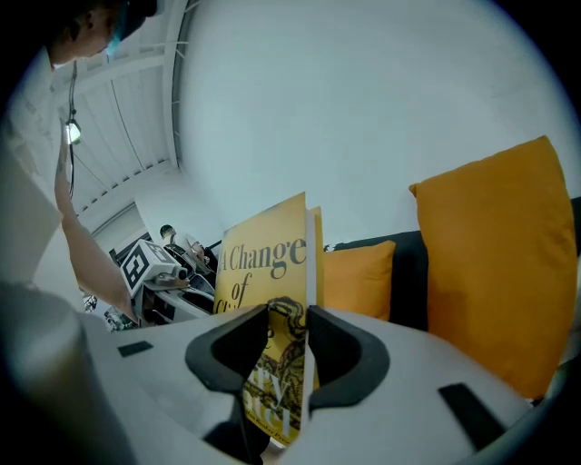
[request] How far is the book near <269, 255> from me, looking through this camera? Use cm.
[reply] 12.2 cm
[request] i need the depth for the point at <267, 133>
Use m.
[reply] 0.563 m
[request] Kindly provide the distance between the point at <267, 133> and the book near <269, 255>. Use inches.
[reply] 26.4 in
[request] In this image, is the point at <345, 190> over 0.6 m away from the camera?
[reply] no
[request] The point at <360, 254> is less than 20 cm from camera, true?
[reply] no
